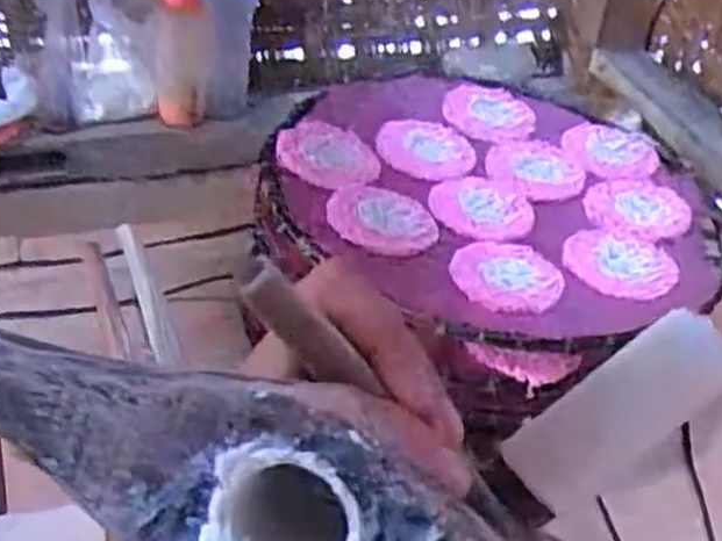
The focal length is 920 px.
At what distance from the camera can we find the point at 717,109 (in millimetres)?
1222

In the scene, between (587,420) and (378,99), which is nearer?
(587,420)

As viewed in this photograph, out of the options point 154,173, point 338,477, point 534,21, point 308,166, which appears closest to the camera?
point 338,477

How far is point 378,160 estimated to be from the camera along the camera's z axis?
2.421 ft

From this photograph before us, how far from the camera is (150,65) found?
1.163 m

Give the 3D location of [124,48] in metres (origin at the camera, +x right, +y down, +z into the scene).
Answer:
(-0.294, -0.277, 1.146)

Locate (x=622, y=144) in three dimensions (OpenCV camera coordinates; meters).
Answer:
(0.232, -0.112, 0.832)

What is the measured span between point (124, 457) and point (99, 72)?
100.9 centimetres

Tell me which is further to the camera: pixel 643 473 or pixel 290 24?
pixel 290 24

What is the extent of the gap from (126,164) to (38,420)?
3.223ft

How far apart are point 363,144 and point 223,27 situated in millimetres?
533

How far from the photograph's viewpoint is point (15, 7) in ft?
3.629

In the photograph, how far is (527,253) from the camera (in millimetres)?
678

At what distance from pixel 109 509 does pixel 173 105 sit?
101.1 centimetres

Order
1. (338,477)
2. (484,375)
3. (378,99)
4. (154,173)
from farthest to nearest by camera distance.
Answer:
1. (154,173)
2. (378,99)
3. (484,375)
4. (338,477)

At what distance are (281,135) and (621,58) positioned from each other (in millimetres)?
815

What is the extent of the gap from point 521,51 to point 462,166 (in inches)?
30.02

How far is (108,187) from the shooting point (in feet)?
3.861

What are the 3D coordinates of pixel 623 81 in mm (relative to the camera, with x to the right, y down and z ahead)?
(363, -260, 1297)

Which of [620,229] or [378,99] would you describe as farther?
[378,99]

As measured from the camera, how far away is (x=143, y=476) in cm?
23.4

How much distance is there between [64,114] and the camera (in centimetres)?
115.0

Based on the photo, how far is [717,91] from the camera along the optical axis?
4.020ft
